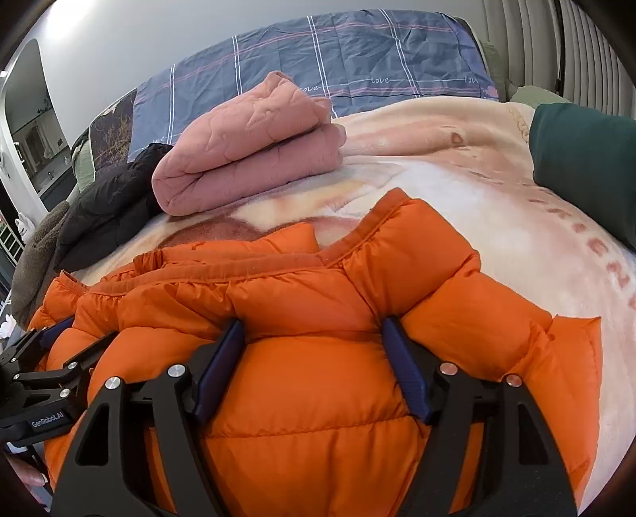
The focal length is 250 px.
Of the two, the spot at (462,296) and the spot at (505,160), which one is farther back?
spot at (505,160)
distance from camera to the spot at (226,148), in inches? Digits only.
8.3
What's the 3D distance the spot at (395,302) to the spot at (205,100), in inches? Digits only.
38.9
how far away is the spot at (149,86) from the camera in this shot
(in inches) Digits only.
28.0
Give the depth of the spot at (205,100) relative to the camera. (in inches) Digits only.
28.5
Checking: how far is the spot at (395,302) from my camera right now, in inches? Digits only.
3.9
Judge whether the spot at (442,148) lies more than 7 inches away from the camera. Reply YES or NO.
YES
